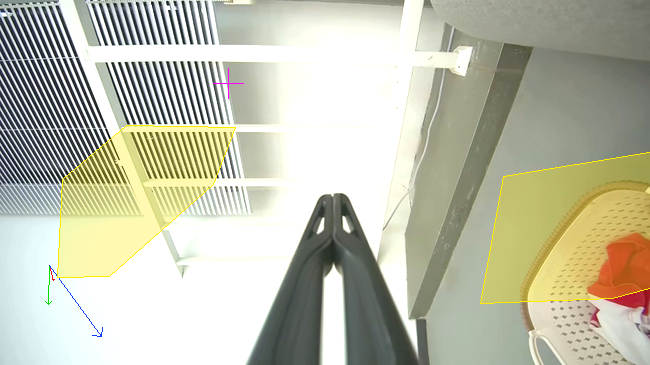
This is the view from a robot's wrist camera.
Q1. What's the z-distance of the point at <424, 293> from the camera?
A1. 97.3 centimeters

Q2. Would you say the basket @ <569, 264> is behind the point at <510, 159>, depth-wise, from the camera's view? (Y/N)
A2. N

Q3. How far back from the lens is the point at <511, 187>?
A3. 59.9 centimeters

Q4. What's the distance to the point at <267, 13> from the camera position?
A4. 80.6 centimeters

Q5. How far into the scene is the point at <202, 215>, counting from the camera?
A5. 105.7 centimeters

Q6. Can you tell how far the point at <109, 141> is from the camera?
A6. 93.2 centimeters

